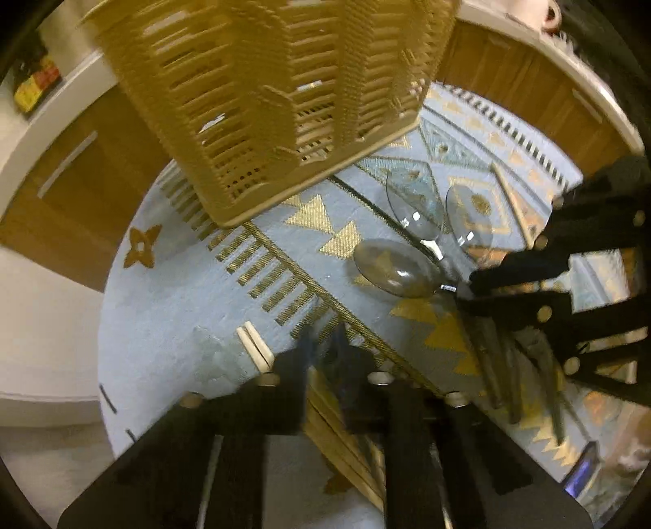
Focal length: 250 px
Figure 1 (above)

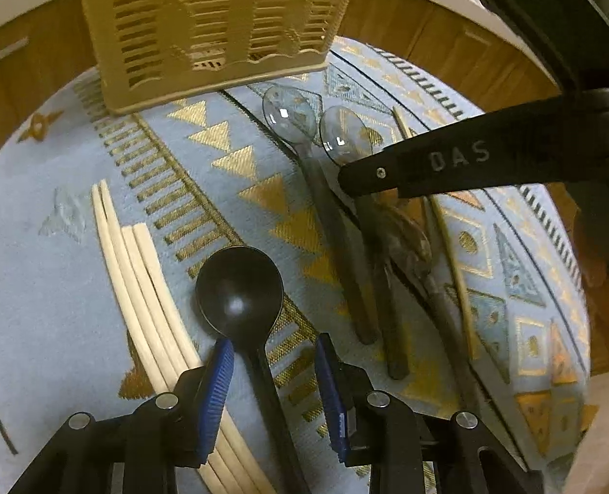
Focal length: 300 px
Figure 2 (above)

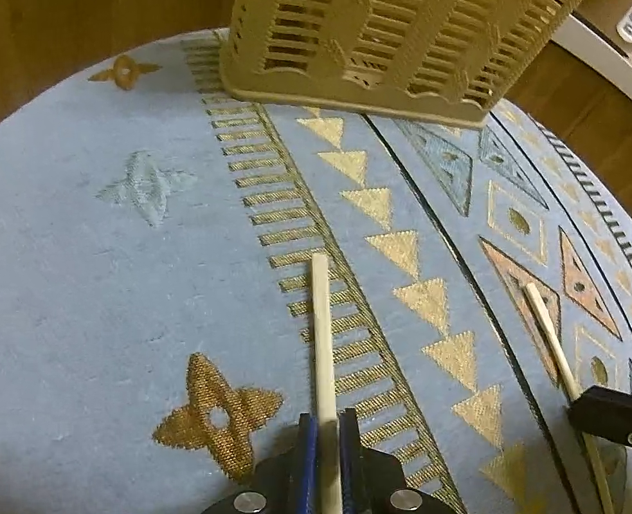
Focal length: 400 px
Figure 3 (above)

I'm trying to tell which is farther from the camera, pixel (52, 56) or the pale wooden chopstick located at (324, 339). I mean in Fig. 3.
Pixel (52, 56).
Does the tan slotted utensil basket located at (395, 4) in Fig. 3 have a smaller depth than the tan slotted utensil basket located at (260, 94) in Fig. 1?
No.
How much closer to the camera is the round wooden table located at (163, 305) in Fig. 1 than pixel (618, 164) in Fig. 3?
51.2 cm.
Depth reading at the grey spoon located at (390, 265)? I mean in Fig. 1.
Around 14.3 cm.
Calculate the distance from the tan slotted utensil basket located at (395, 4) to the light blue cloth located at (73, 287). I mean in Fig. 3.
Around 18.6 cm.
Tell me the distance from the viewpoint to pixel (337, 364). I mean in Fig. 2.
Around 9.7 cm.
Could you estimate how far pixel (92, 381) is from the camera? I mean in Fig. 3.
Around 10.6 cm.
